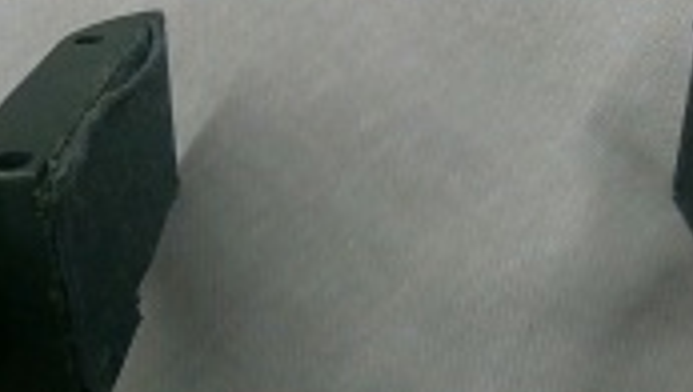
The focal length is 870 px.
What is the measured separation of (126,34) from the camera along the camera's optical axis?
0.10 metres

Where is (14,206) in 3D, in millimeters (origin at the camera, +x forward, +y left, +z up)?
(74, 28, -1)

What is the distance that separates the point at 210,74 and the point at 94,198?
5.6cm

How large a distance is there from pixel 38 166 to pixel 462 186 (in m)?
0.07

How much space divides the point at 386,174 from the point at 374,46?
0.02 m

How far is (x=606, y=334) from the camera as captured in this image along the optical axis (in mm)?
124

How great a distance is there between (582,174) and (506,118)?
1.4 cm

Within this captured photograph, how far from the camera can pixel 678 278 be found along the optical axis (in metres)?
0.12

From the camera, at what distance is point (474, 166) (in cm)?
13.0

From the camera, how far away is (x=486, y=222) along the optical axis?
0.418ft

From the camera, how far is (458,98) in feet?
0.43

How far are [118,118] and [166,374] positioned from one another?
46 mm

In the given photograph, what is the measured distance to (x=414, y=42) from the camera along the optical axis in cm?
13.5

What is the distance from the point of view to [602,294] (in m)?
0.12

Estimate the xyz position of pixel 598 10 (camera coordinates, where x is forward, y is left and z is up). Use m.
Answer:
(0.137, -0.041, 0.030)

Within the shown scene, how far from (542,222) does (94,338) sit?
0.07 m

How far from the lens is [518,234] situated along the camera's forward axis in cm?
12.7

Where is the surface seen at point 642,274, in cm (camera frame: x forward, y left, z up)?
(12.0, -4.1, -1.0)
